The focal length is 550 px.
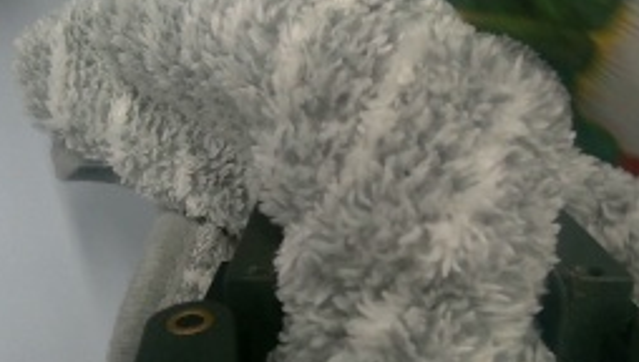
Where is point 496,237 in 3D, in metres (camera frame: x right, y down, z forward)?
(0.023, 0.007, 0.070)

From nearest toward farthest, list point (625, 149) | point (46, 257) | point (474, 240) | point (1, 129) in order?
point (474, 240), point (625, 149), point (46, 257), point (1, 129)

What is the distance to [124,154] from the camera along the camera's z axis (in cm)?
9.4

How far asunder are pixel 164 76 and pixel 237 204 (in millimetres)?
24

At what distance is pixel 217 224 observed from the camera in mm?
96

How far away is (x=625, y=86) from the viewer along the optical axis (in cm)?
11.4

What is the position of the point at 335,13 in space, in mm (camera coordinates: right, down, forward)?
(2, -22, 74)

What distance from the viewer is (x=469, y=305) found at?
0.226ft

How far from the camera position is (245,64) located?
7.8 centimetres

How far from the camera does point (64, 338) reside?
0.169 metres

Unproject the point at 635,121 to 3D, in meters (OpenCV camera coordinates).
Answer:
(0.060, -0.011, 0.101)

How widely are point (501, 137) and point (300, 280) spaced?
33 mm

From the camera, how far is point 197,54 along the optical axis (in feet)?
0.267

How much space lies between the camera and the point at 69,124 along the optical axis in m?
0.098

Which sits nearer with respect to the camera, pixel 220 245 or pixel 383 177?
pixel 383 177

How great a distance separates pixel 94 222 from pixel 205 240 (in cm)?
10.7

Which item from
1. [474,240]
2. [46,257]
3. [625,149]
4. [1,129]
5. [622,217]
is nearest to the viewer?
[474,240]

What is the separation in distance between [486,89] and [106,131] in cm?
6.1

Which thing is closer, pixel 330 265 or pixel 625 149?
pixel 330 265

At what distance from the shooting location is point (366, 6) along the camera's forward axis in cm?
7.4

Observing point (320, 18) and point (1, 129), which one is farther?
point (1, 129)

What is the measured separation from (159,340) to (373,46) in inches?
1.81

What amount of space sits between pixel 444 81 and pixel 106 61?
0.184 feet
